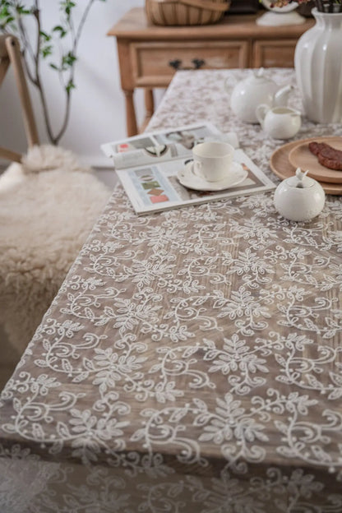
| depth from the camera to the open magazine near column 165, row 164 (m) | 1.84 |
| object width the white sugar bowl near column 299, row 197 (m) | 0.10 |
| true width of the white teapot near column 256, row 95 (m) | 0.16 |
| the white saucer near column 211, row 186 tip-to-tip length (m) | 0.15 |
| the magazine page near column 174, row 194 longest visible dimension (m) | 0.32 |
